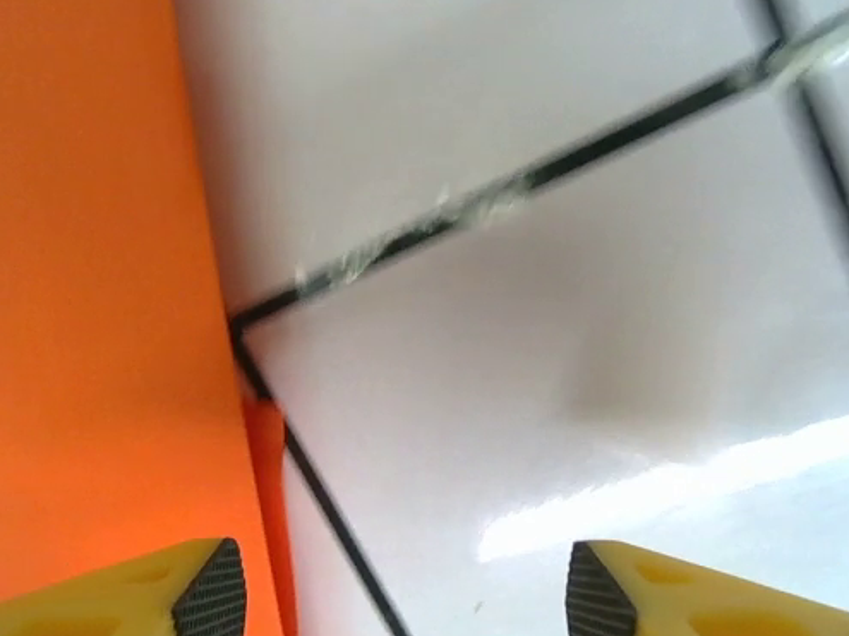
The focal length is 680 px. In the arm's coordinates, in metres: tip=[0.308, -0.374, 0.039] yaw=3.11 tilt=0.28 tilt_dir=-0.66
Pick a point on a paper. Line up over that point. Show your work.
Paper: at (38, 285)
Where the gripper would land: (444, 457)
Offset right in the picture ≈ -0.081 m
Offset up in the picture ≈ 0.028 m
Picture right, in the arm's axes = (cos(yaw), sin(yaw)) = (cos(3.11), sin(3.11)) = (-1.000, 0.032)
Picture up, in the arm's axes = (-sin(yaw), cos(yaw)) = (-0.032, -1.000)
Move = offset right · picture right + offset up · picture up = -0.081 · (-1.000, 0.032) + 0.028 · (-0.032, -1.000) = (0.080, -0.031) m
New position = tip + move = (0.308, -0.374) + (0.080, -0.031) = (0.388, -0.405) m
Distance to move = √(0.080² + (-0.031)²) = 0.086 m
Lined up before moving (within 0.02 m)? 0.086 ≥ 0.02, so no
